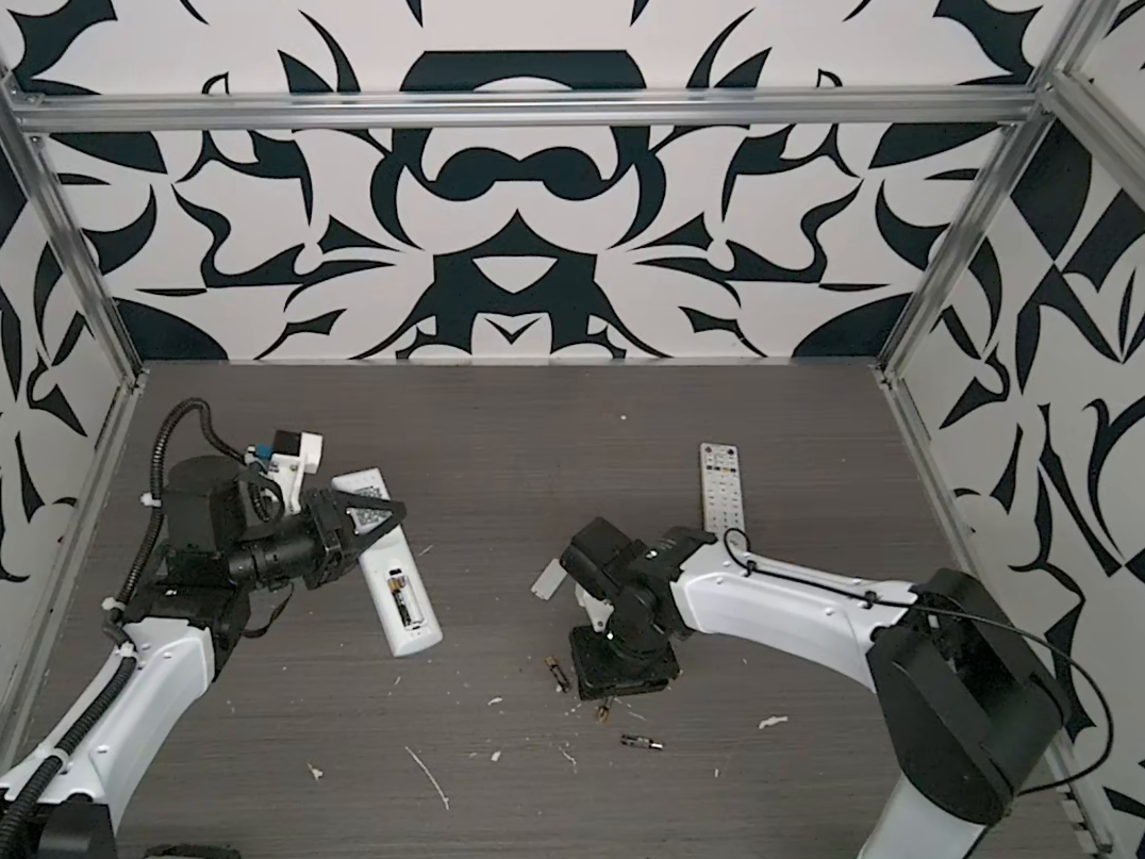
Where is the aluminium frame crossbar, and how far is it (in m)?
(28, 110), 0.939 m
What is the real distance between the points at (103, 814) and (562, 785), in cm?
52.9
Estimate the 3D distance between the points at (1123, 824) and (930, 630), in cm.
56.6
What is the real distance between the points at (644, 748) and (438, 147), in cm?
75.2
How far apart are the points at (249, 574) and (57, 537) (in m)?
0.538
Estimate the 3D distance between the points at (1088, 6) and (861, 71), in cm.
21.8
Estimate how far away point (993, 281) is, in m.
1.047
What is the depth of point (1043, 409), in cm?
95.2
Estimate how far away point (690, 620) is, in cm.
64.6
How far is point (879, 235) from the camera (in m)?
1.114
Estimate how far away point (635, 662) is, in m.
0.770
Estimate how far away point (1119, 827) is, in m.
0.849
